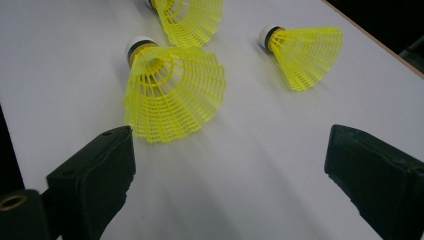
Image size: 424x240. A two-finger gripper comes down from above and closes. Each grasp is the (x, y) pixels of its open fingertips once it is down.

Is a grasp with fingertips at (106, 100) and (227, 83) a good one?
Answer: Yes

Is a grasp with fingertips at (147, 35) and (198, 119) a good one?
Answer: Yes

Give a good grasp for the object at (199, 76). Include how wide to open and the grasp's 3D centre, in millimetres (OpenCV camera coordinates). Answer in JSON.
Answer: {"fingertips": [[136, 42], [247, 115]], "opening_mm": 89, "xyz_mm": [-14, -28, 142]}

